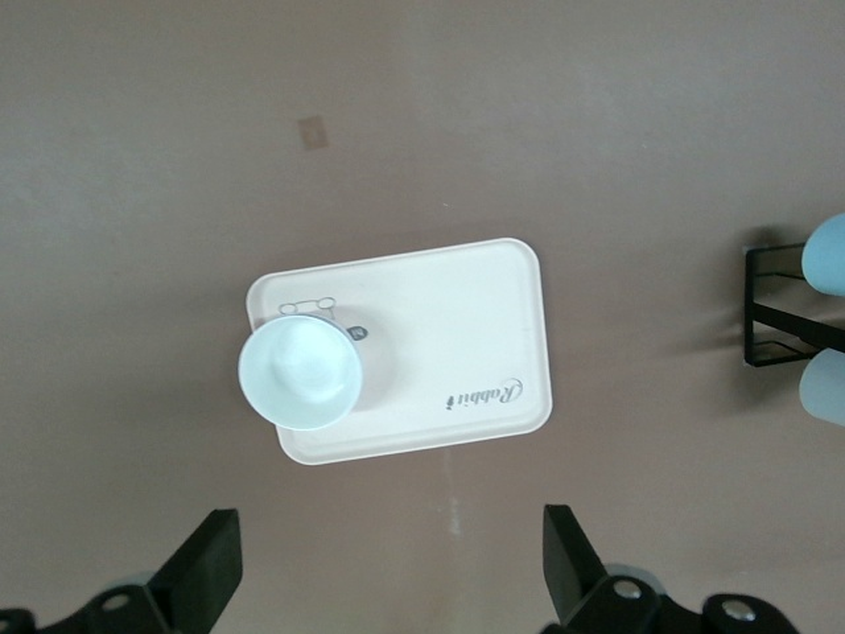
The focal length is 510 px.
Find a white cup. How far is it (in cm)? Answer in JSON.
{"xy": [300, 370], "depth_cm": 54.0}
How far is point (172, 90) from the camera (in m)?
0.485
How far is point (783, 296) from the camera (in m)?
0.549
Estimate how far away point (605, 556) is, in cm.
62.8
